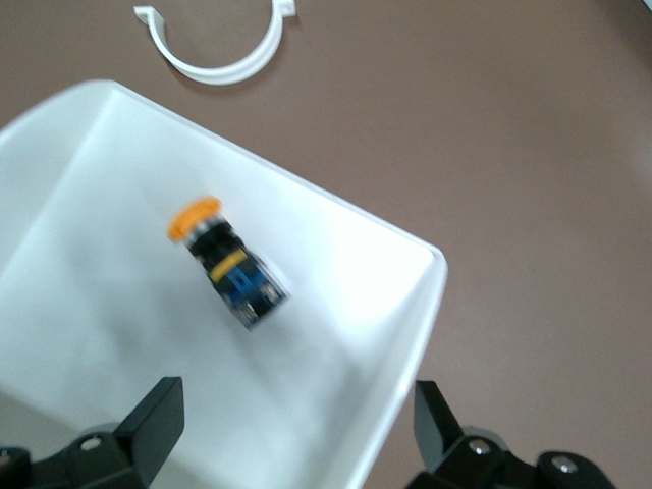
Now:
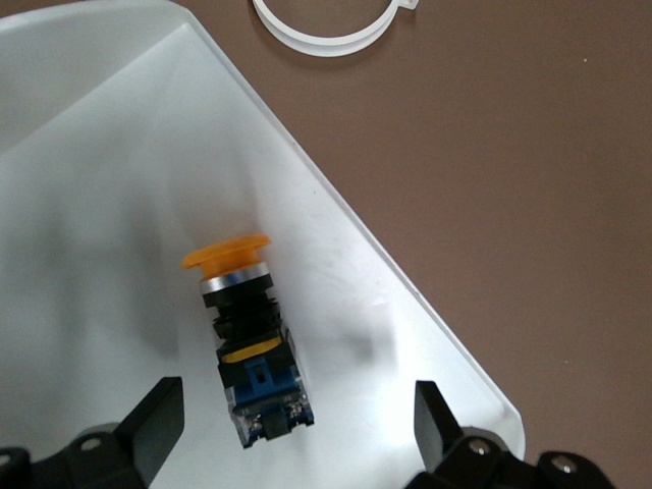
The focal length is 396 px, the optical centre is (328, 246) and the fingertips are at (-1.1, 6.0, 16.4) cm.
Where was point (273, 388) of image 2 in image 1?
[252, 285]
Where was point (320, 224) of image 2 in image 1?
[253, 180]
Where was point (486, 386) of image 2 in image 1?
[412, 243]
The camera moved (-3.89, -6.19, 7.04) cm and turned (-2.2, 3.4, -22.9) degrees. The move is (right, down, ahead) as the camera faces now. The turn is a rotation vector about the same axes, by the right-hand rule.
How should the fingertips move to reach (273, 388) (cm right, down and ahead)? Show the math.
Match in image 1: (252, 285)
Lens distortion: small
With the camera's turn undone = (252, 285) rotated by (2.2, -3.4, 22.9) degrees = (222, 233)
Disparity in y = 233 - 388 = -155 px
Pixels from centre = 233 - 246 = -13 px
Depth = (focal length * move down - pixels from centre * move ahead) / disparity = (396 * (-6.19) - (-13) * 7.04) / (-155) = (-2451.24 - (-91.52)) / (-155) = -2359.72 / (-155) = 15.2 cm
Right of the camera = (x - centre x) * depth / focal length = (273 - 328) * 15.2 / 396 = -2.1 cm
Down from the camera = (y - centre y) * depth / focal length = (388 - 246) * 15.2 / 396 = 5.5 cm
From the fingertips = (right, down, depth) - fingertips = (-2.1, 5.5, 15.2) - (-1.1, 6.0, 16.4) = (-1.0, -0.5, -1.2) cm
If I closed now, would that point be between the fingertips? yes
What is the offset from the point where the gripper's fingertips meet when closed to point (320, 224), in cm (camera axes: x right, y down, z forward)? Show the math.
Match in image 1: (253, 180)
Lens distortion: small
With the camera's turn undone = (253, 180) rotated by (2.2, -3.4, 22.9) degrees = (264, 135)
Disparity in y = 135 - 224 = -89 px
Pixels from centre = 135 - 246 = -111 px
Depth = (focal length * move down - pixels from centre * move ahead) / disparity = (396 * (-6.19) - (-111) * 7.04) / (-89) = (-2451.24 - (-781.44)) / (-89) = -1669.8 / (-89) = 18.8 cm
Right of the camera = (x - centre x) * depth / focal length = (320 - 328) * 18.8 / 396 = -0.4 cm
Down from the camera = (y - centre y) * depth / focal length = (224 - 246) * 18.8 / 396 = -1.0 cm
From the fingertips = (right, down, depth) - fingertips = (-0.4, -1.0, 18.8) - (-1.1, 6.0, 16.4) = (0.7, -7.0, 2.4) cm
If I closed now, would that point be between the fingertips? no
